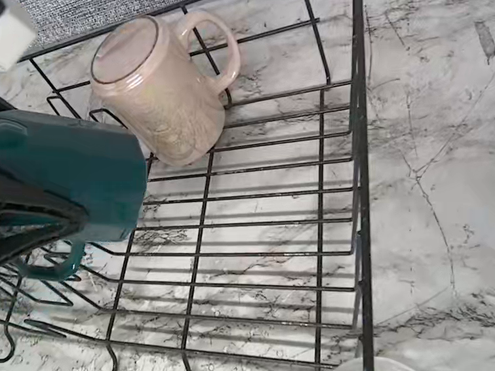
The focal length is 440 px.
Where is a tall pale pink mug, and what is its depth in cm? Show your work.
Location: (148, 84)
Opposite edges: (123, 24), (224, 122)
Size in the image = sqrt((224 - 123)^2 + (122 - 24)^2) = 141 px
Actual size ≈ 12.5 cm
Depth = focal length * actual size / size in the image = 440 * 12.5 / 141 = 39.0 cm
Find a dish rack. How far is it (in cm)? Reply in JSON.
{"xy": [200, 321], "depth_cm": 39.2}
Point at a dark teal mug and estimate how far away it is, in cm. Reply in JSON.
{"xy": [74, 157], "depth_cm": 26.9}
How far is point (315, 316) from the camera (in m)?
0.346
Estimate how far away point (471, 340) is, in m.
0.291
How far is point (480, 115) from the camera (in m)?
0.358
